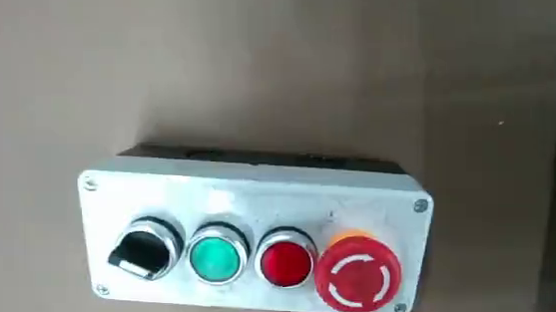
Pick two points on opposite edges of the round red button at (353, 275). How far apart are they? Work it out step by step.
Actual size: about 3.8 cm
Edge pixels: (314, 275), (400, 275)
Size in pixels = 400 - 314 = 86 px
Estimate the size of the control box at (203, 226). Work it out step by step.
Actual size: about 16.8 cm
Edge pixels: (83, 218), (426, 242)
Size in pixels = sqrt((426 - 83)^2 + (242 - 218)^2) = 344 px
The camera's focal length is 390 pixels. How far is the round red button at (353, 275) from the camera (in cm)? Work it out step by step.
Depth = focal length * actual size / size in pixels = 390 * 3.8 / 86 = 17.2 cm
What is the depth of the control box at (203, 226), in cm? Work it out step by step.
Depth = focal length * actual size / size in pixels = 390 * 16.8 / 344 = 19.0 cm
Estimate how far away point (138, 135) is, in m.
0.239
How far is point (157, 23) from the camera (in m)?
0.216
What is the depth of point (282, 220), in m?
0.186
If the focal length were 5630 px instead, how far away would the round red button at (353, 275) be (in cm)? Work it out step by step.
Depth = focal length * actual size / size in pixels = 5630 * 3.8 / 86 = 248.8 cm
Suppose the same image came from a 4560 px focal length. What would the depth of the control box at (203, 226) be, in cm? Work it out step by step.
Depth = focal length * actual size / size in pixels = 4560 * 16.8 / 344 = 222.7 cm
